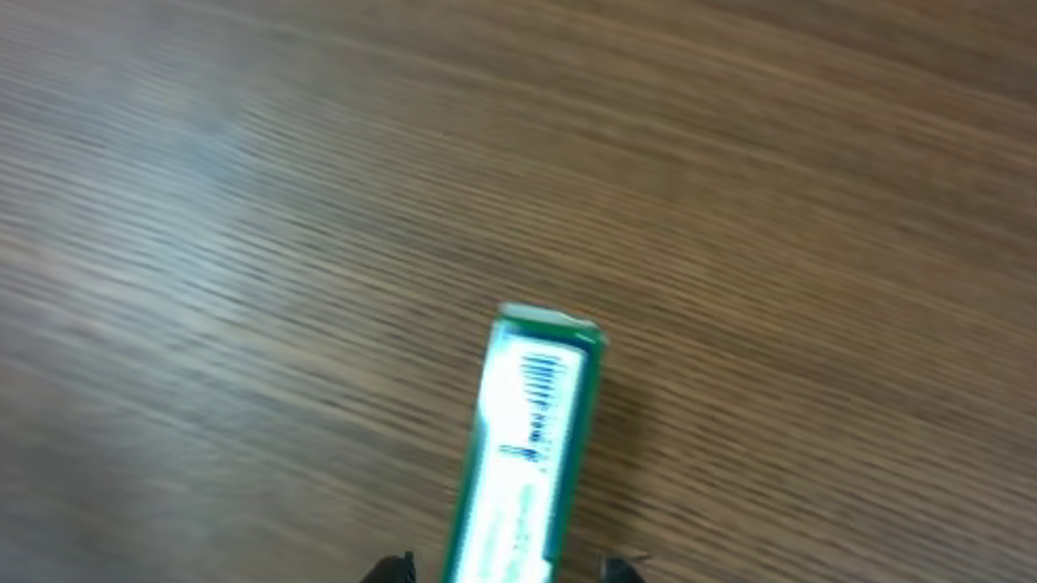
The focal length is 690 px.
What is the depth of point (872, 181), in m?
0.194
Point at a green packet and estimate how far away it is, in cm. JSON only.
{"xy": [546, 346], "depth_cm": 14.7}
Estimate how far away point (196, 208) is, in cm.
19.9
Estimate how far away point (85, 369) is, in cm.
18.9
